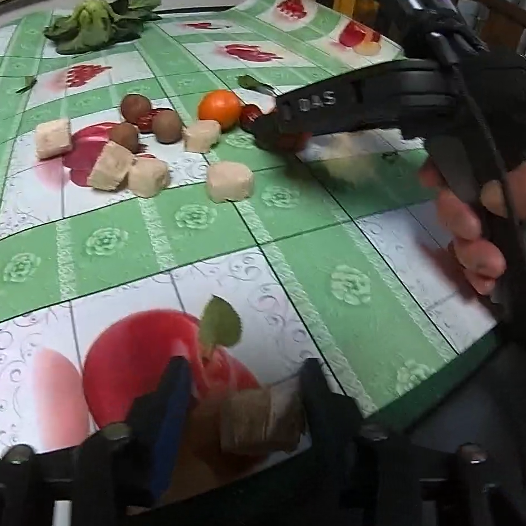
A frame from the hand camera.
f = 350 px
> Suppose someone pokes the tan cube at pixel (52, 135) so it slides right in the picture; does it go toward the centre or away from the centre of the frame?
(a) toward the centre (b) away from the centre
(a) toward the centre
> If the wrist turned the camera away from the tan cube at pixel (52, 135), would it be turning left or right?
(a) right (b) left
(a) right
